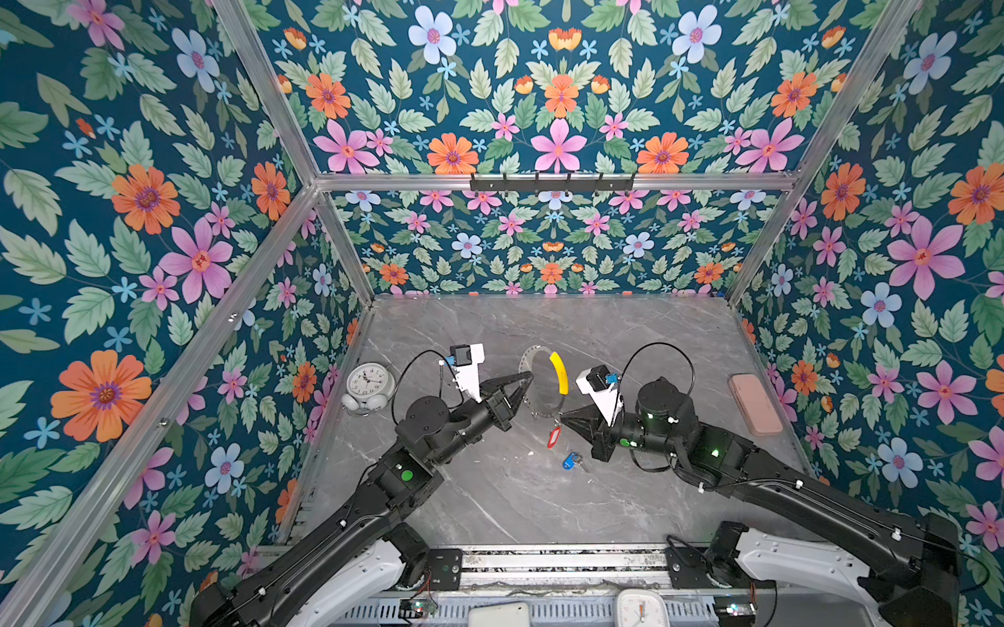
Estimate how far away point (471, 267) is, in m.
1.184
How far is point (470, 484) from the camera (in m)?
0.872
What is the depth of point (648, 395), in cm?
54.6
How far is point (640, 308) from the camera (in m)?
1.210
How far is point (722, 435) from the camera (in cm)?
53.7
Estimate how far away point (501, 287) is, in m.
1.245
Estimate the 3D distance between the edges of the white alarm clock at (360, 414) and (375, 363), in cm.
13.4
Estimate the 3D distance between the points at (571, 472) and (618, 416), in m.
0.333
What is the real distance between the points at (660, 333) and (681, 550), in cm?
57.7
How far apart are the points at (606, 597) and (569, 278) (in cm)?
83.4
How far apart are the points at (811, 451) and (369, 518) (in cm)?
100.0
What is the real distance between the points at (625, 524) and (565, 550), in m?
0.138
